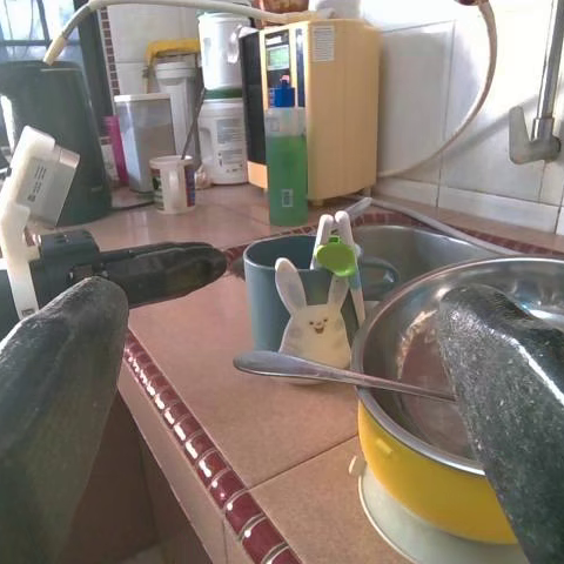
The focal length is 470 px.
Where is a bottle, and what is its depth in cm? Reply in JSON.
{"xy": [287, 173], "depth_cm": 69.9}
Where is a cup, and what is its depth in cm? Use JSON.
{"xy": [172, 170], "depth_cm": 80.7}
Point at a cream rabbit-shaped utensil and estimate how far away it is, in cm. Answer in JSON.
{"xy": [315, 335], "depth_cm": 31.8}
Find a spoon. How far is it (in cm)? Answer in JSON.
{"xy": [263, 363], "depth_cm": 23.9}
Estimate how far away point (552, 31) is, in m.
0.55
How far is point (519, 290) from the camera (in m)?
0.27
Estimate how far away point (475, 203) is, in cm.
72.2
